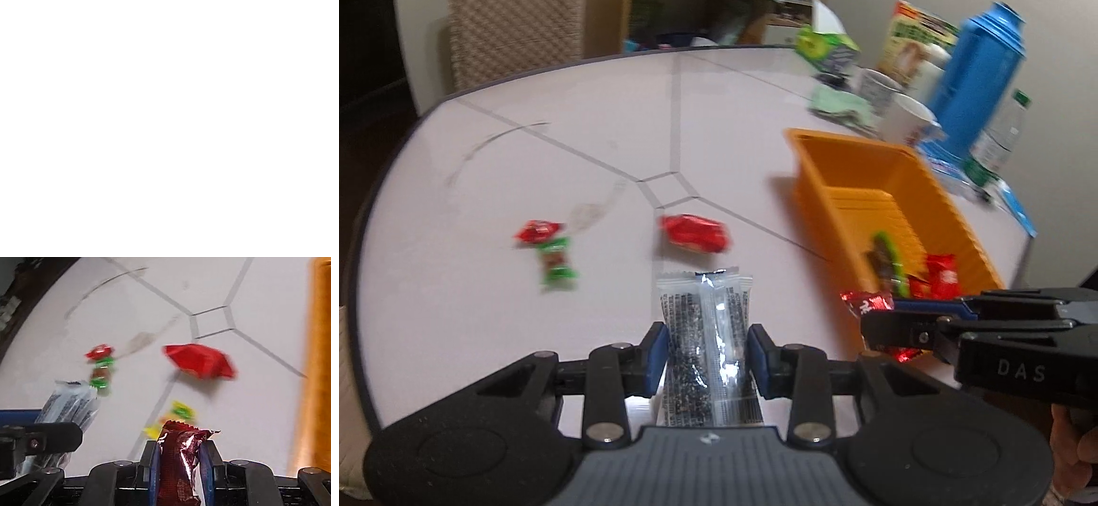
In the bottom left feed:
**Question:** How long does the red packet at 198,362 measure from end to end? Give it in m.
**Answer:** 0.080

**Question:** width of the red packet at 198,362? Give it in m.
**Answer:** 0.033

